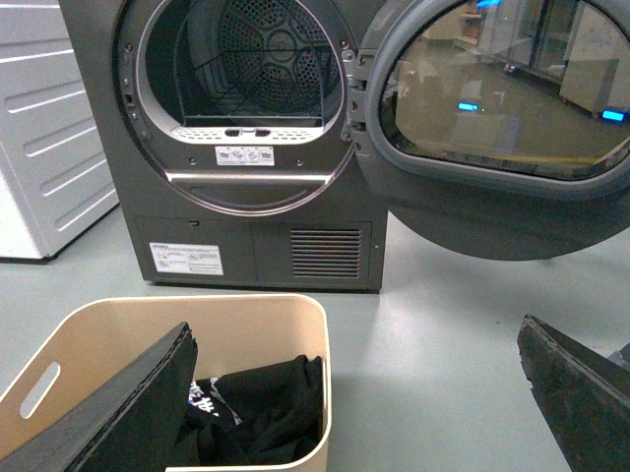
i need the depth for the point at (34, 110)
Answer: The point at (34, 110) sits about 101.7cm away.
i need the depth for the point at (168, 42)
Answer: The point at (168, 42) sits about 79.1cm away.
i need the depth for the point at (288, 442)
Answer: The point at (288, 442) sits about 51.6cm away.
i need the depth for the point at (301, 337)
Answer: The point at (301, 337) sits about 61.7cm away.
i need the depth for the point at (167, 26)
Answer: The point at (167, 26) sits about 76.3cm away.
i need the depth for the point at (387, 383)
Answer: The point at (387, 383) sits about 71.3cm away.
